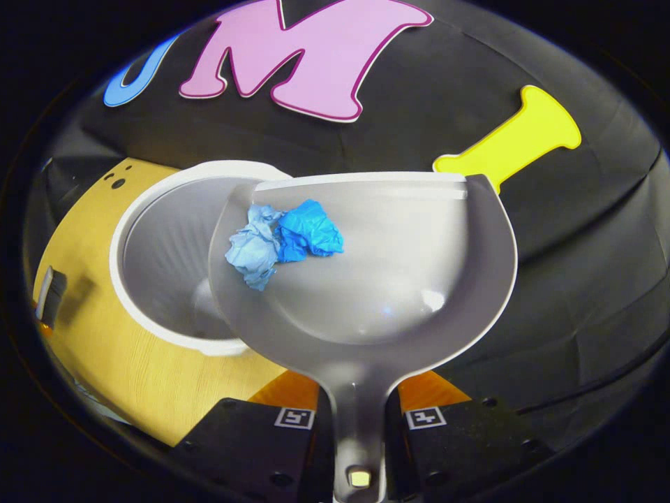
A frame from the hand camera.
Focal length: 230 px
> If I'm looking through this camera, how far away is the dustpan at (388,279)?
15.2 cm
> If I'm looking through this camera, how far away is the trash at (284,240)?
16.2 cm
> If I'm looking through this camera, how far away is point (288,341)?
12.7 cm
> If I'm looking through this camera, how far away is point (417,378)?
9.2 cm
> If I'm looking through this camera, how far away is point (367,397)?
8.5 cm
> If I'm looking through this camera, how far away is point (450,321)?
12.0 cm
